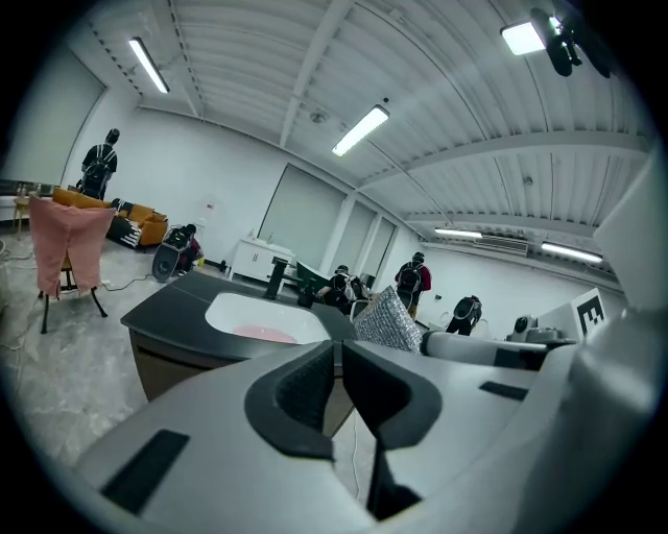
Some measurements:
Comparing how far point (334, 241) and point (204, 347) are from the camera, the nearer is point (204, 347).
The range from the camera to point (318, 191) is 328 centimeters.
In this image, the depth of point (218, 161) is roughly 222 centimeters.
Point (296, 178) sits 304 centimeters from the camera.
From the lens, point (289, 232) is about 320 centimeters away.
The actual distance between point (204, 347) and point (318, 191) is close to 354 centimeters.
